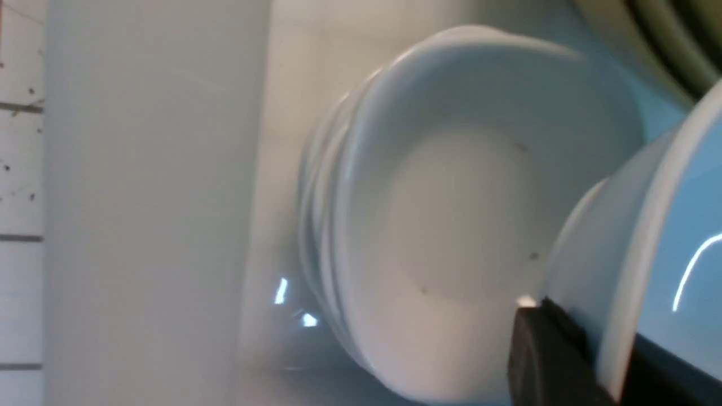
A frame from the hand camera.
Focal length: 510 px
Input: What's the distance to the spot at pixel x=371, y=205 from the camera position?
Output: 7.0 in or so.
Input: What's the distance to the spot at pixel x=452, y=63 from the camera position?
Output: 6.5 in or so.
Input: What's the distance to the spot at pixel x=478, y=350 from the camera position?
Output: 7.3 in or so.
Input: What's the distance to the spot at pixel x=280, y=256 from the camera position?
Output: 8.7 in or so.
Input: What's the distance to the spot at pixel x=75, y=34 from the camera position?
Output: 7.6 in or so.
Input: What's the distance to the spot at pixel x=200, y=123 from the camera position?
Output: 8.1 in or so.
